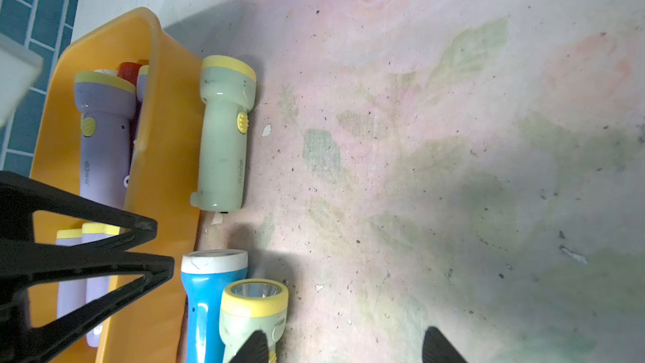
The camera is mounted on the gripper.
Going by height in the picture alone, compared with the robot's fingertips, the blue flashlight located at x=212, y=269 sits higher.
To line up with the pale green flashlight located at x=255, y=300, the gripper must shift left.
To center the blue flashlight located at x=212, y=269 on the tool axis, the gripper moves 9.4 centimetres left and 4.3 centimetres down.
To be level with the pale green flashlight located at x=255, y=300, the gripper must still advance 5.8 centimetres.
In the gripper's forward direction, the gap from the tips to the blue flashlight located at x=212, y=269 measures 8.1 centimetres.
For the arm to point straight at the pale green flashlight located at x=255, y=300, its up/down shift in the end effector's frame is 4.6 centimetres down.
